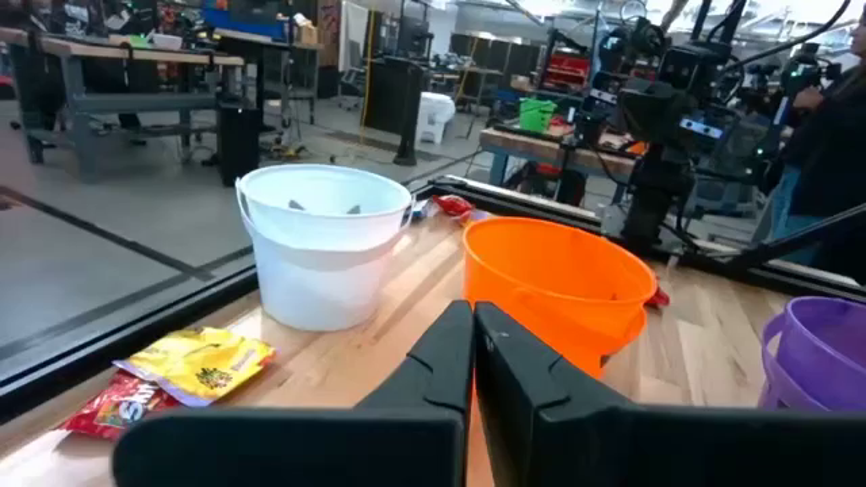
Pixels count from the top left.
> Determine if the end effector, advanced 90 millimetres along its pointing direction, would still be short of the yellow candy packet. (yes/no)
yes
> Test item: indicate whether the yellow candy packet is located left or right of the gripper. Tell me briefly.
My answer: left.
> From the wrist camera's point of view, how high or low is the yellow candy packet relative to the gripper's aim? Measure in mm. Tell me briefly.
Just 126 millimetres down.
